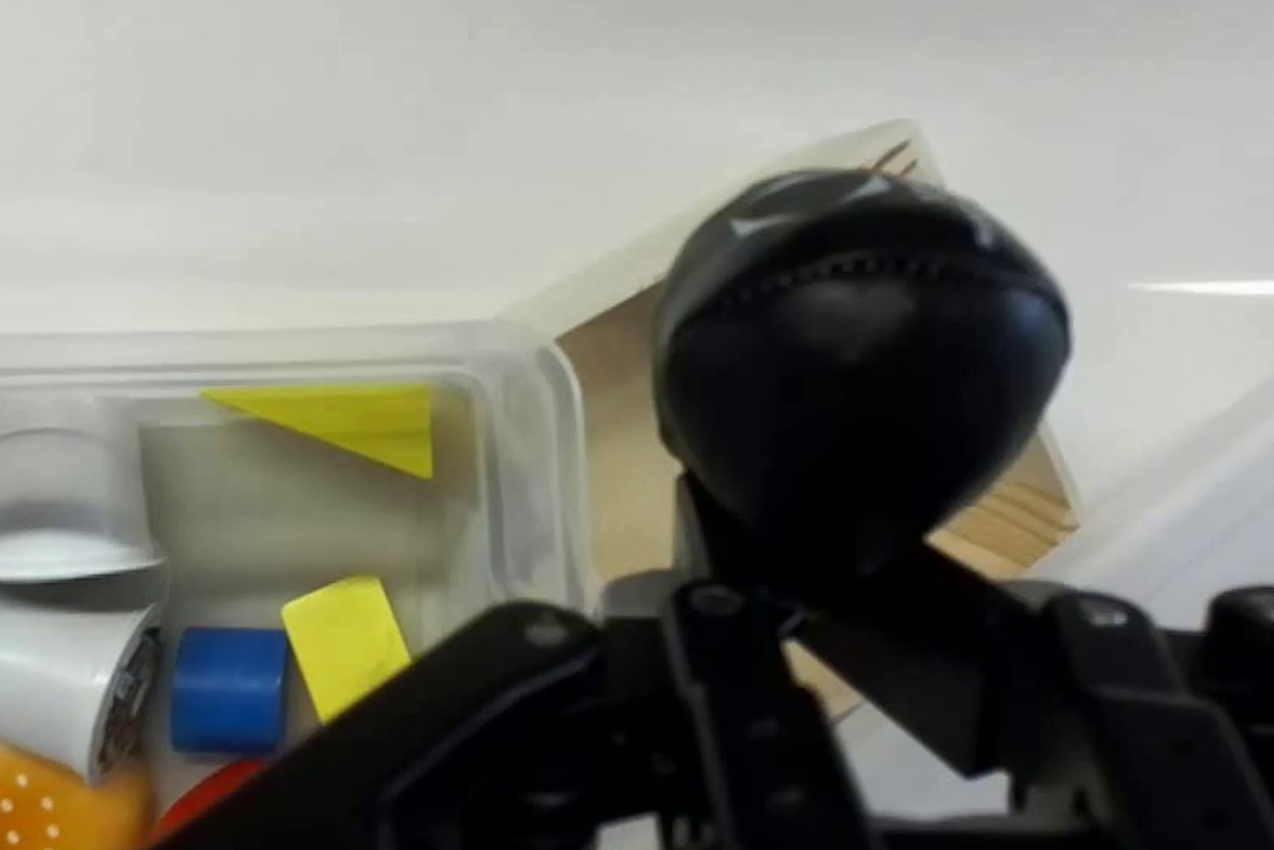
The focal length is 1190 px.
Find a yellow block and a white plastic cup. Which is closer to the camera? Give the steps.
Yellow block: pixel (340, 620), depth ≈ 34.1 cm
White plastic cup: pixel (60, 510), depth ≈ 29.4 cm
Compare the depths: 29.4 < 34.1
Answer: white plastic cup
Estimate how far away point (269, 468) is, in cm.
34.2
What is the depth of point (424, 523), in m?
0.352
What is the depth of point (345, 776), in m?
0.098
